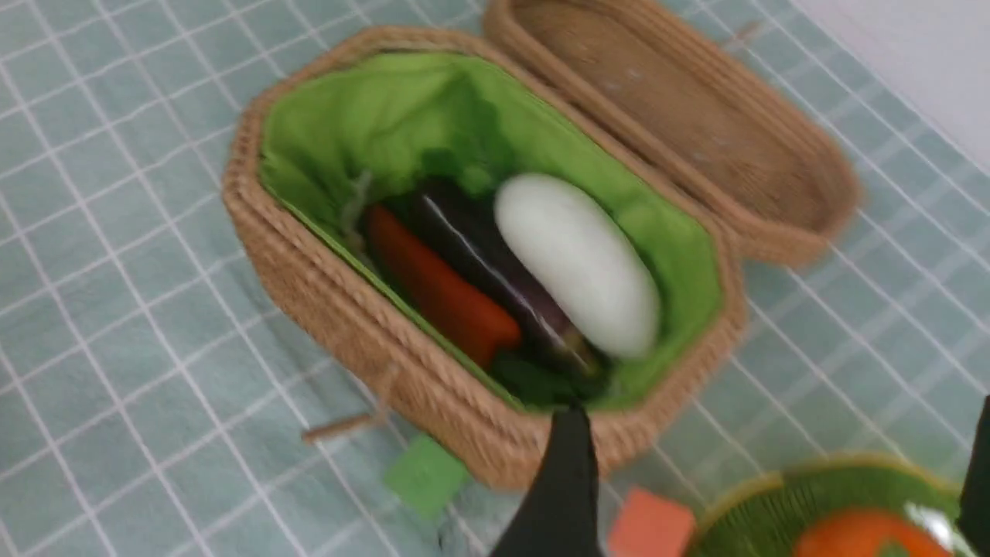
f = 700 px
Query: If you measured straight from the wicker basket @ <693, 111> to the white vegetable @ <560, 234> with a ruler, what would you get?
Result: Approx. 17.9 cm
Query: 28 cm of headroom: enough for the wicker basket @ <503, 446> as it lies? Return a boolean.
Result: True
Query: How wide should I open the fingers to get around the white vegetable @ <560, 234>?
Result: Approx. 5.2 cm
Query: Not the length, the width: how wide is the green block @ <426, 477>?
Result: Approx. 3.4 cm
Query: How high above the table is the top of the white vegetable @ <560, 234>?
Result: Approx. 8.8 cm
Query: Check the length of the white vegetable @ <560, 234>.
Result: Approx. 12.3 cm
